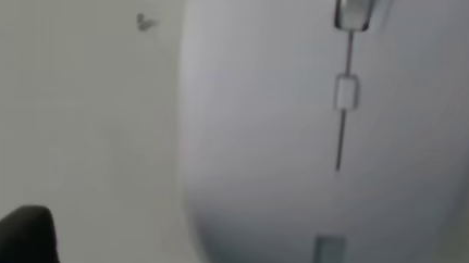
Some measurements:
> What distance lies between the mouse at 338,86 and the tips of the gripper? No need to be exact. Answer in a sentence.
The straight-line distance between the gripper tips and the mouse at 338,86 is 0.03 meters.
